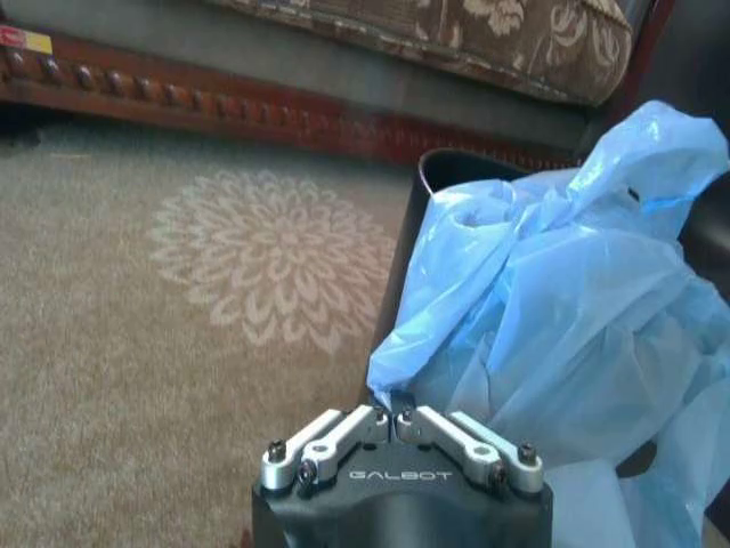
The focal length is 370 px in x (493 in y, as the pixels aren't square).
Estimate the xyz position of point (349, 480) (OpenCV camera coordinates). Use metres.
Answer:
(-0.007, 0.052, 0.126)

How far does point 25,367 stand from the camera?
1.230 ft

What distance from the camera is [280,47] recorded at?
68.5cm

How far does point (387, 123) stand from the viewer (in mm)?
839

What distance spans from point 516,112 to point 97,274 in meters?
0.965

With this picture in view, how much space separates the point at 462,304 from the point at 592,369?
6.3cm

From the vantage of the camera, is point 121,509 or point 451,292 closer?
point 451,292

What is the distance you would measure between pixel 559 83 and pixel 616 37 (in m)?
0.212

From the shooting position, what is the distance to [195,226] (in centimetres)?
61.8

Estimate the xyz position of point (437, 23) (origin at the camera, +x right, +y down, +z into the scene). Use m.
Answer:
(0.125, -0.358, 0.699)

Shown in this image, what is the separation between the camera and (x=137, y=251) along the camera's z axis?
1.764 feet

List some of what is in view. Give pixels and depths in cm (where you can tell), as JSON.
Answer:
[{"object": "bag", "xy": [536, 319], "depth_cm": 17.2}, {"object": "smooth black wall", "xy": [402, 274]}]

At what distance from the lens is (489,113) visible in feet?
3.159

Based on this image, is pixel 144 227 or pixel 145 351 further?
pixel 144 227

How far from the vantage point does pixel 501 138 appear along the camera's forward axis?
1.025 metres

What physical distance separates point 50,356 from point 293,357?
0.258m

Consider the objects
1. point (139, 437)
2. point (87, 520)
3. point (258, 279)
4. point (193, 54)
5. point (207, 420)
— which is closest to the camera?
point (87, 520)

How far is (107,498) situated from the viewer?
0.319m
